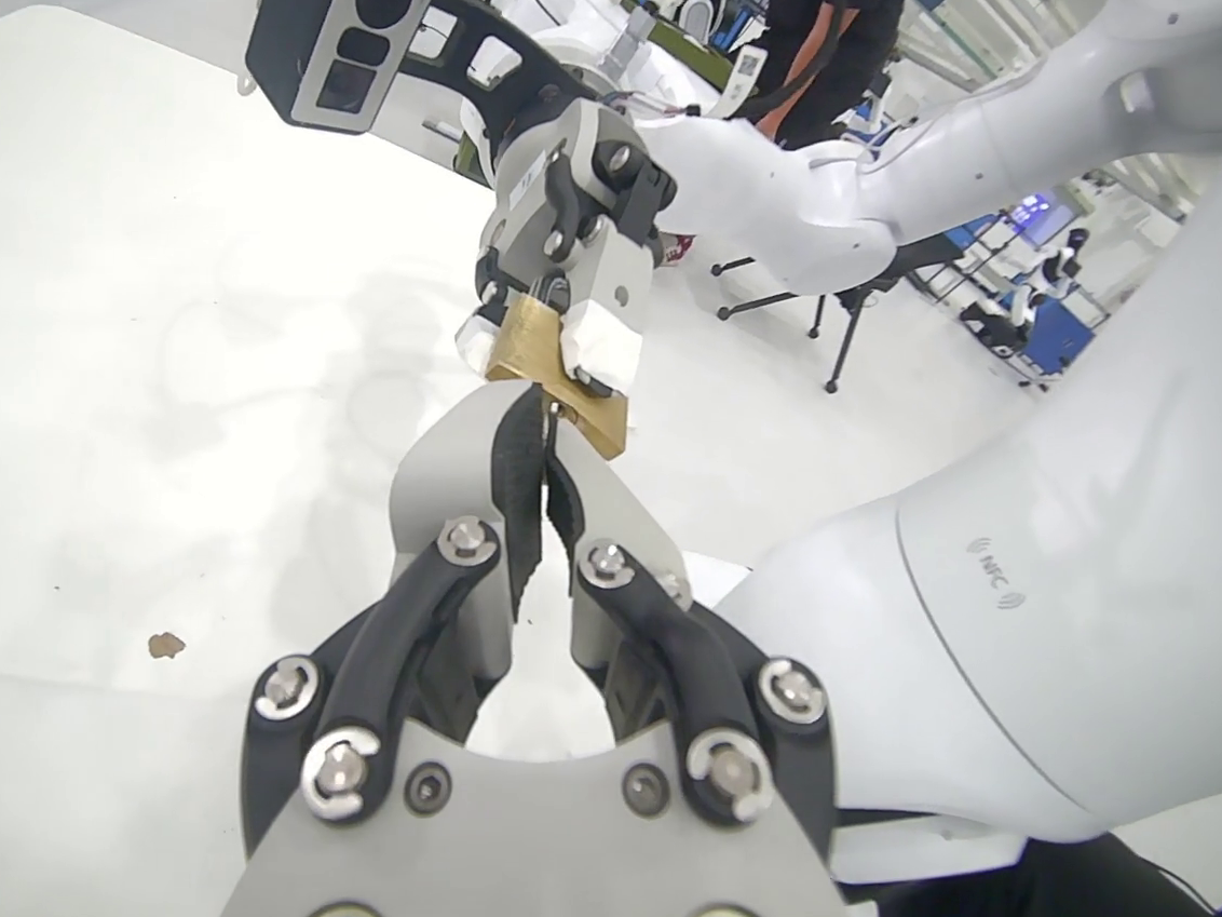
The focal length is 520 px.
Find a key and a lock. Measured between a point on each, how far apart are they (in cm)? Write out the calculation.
Key: pixel (551, 429), depth ≈ 12.5 cm
Lock: pixel (545, 361), depth ≈ 14.0 cm
Difference in the image plane ≈ 1.8 cm
Depth difference = 14.0 − 12.5 = 1.5 cm
Distance = √(difference in the image plane² + depth difference²) = √(1.8² + 1.5²) = 2.3 cm
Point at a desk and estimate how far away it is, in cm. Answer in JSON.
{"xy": [111, 281], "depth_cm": 31.6}
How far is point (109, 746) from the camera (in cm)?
19.0
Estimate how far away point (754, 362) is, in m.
2.274
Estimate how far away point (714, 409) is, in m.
1.871
